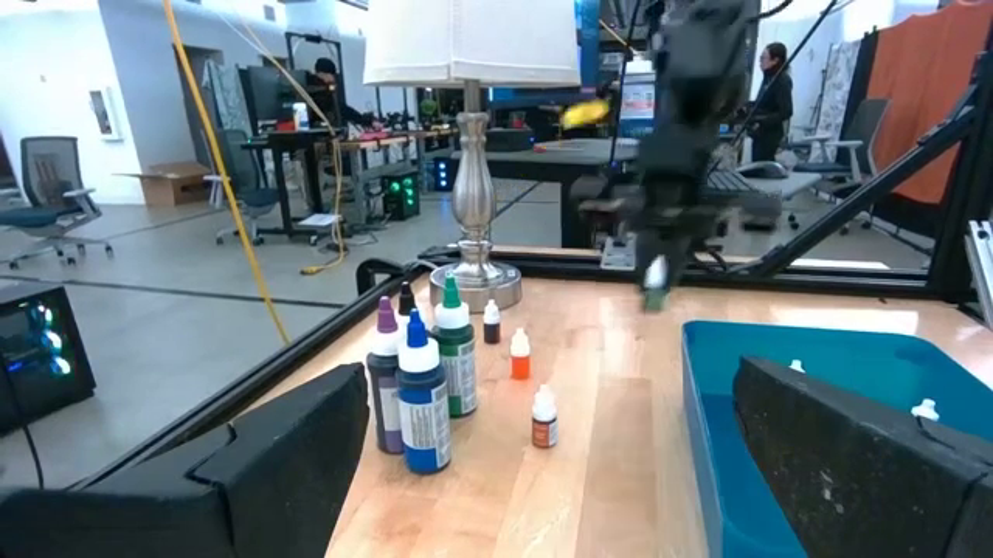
keeping the gripper still, which horizontal direction in the frame should the lamp located at (442, 44) go to line up with it?
A) right
B) left
Answer: A
Which direction on screen, down or up, brings the small bottle located at (543, 409) to the lamp located at (442, 44)?
A) down
B) up
Answer: B
